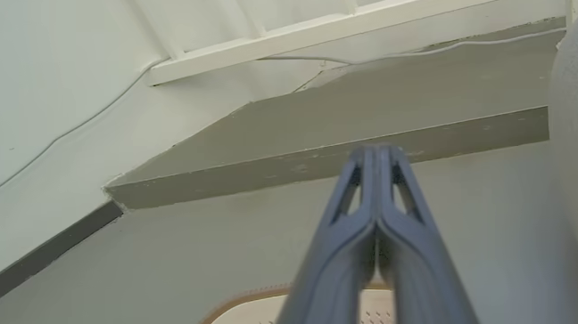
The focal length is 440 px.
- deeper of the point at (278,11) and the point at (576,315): The point at (278,11)
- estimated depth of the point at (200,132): 41.6 inches
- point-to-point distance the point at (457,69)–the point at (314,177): 14.1 inches
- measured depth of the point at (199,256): 32.7 inches
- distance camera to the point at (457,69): 32.7 inches
